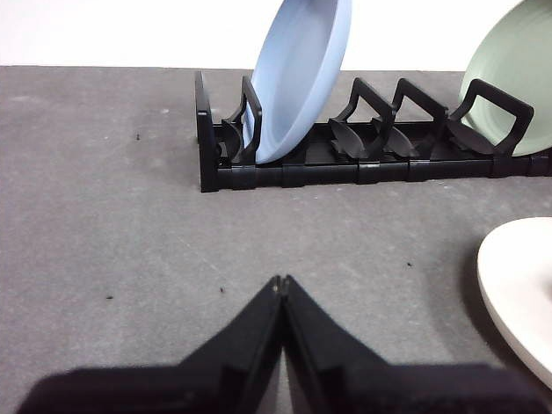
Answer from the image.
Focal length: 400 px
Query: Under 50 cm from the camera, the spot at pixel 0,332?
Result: yes
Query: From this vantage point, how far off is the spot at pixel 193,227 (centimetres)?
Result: 33.3 cm
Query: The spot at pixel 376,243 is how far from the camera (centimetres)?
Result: 33.3 cm
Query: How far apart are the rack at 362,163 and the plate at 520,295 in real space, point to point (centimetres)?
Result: 18.4 cm
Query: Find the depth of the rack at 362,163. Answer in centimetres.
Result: 40.6 cm
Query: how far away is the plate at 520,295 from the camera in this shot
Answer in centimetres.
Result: 28.7 cm
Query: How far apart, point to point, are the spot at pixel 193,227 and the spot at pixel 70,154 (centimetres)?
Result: 18.1 cm
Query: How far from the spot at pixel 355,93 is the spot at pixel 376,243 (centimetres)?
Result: 21.1 cm
